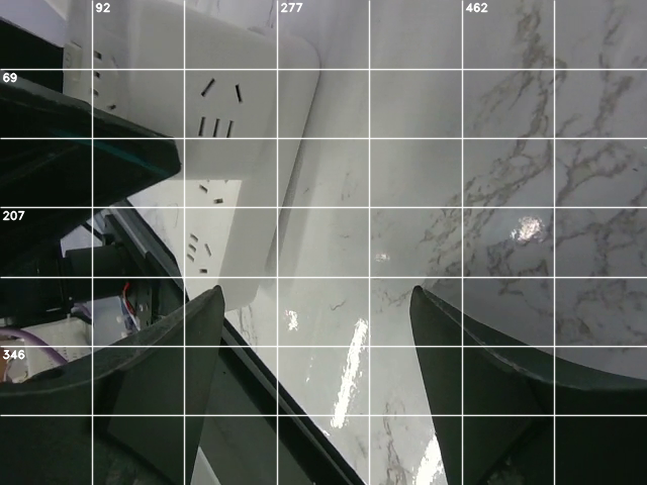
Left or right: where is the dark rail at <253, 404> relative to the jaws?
left
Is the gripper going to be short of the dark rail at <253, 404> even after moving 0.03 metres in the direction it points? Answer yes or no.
No.
